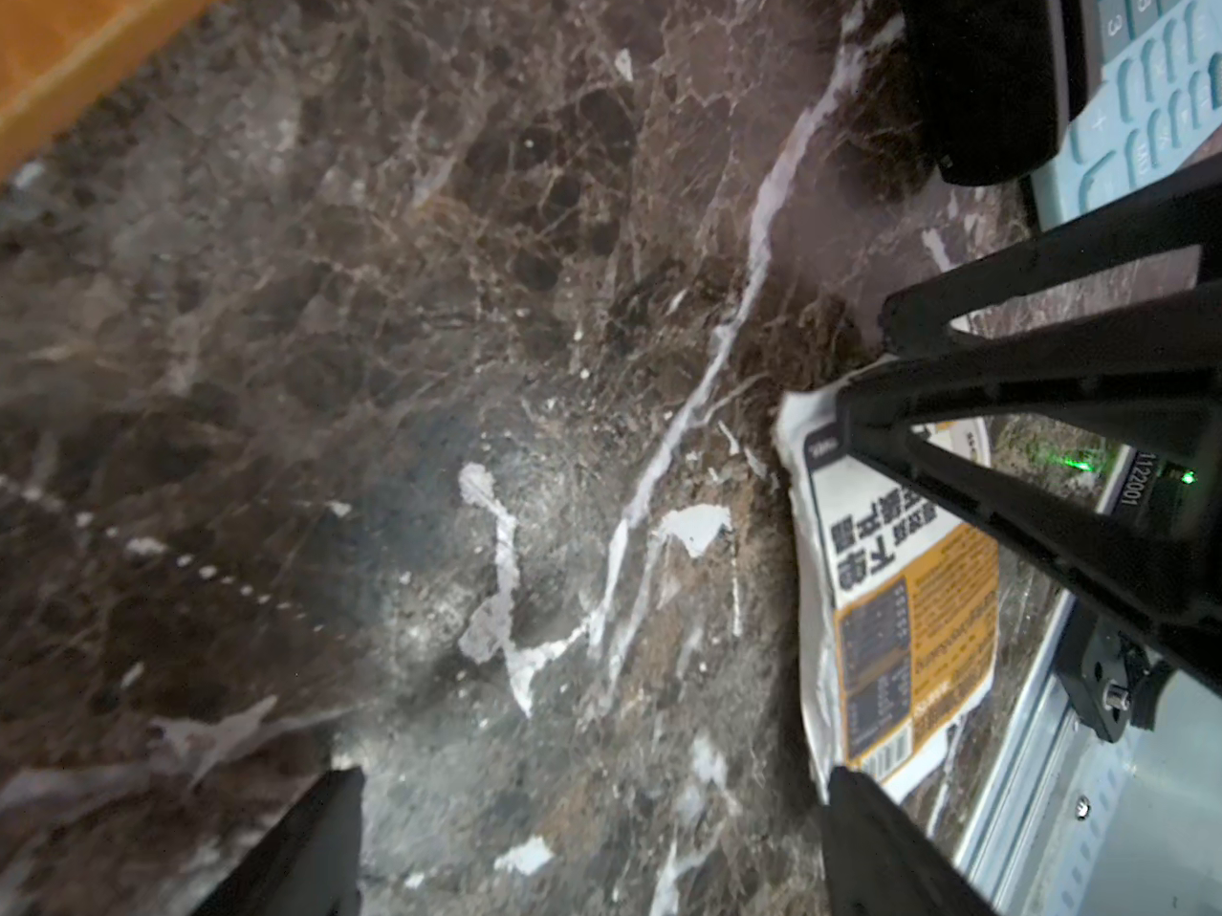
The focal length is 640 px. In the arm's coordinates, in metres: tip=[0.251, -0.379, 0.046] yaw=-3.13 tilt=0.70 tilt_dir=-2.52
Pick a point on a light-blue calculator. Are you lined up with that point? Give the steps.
Light-blue calculator: at (1178, 2)
Where the gripper would land, going straight down: (505, 721)
Error right in the image ≈ 0.225 m
Error up in the image ≈ 0.171 m
Image right, in the arm's axes = (cos(yaw), sin(yaw)) = (cos(-3.13), sin(-3.13)) = (-1.000, -0.012)
Image up, in the arm's axes = (-sin(yaw), cos(yaw)) = (0.012, -1.000)
Move = error right · image right + error up · image up = 0.225 · (-1.000, -0.012) + 0.171 · (0.012, -1.000) = (-0.223, -0.174) m
Goal = tip + move = (0.251, -0.379) + (-0.223, -0.174) = (0.028, -0.553) m
Length of the move = √((-0.223)² + (-0.174)²) = 0.283 m
Lined up (within 0.02 m)? 0.283 ≥ 0.02, so no
